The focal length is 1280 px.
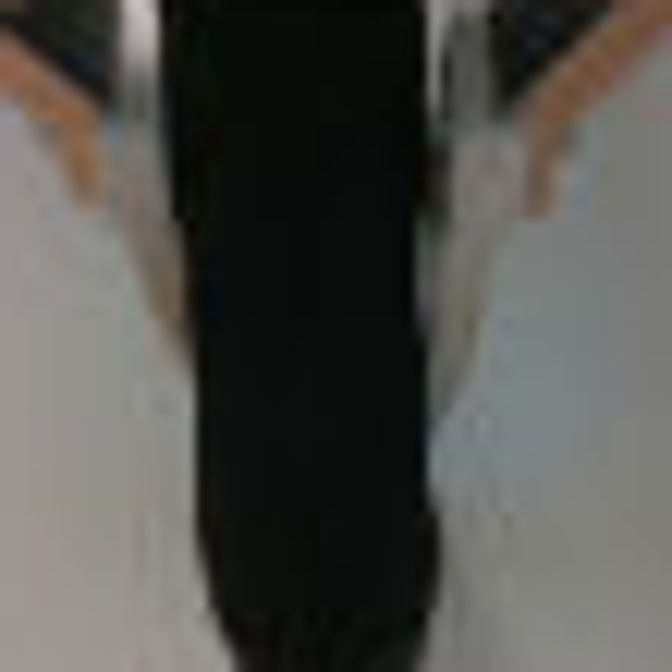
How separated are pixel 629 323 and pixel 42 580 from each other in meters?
0.157

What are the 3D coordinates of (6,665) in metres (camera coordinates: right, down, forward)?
(-0.084, 0.084, 0.329)

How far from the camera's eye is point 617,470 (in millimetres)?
305

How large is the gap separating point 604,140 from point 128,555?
152 mm

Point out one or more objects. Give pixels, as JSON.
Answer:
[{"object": "black vertical handle", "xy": [323, 445]}]

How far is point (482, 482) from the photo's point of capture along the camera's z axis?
0.309m

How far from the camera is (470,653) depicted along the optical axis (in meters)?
0.319

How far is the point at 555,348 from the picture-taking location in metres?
0.299

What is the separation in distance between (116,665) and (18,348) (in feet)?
0.280

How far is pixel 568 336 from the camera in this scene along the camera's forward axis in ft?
0.979

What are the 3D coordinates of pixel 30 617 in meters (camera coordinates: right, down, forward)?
(-0.077, 0.071, 0.325)

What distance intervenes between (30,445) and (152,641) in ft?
0.192

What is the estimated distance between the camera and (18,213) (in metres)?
0.300

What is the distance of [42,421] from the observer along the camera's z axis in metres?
0.311

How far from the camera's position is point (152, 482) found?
0.313 m
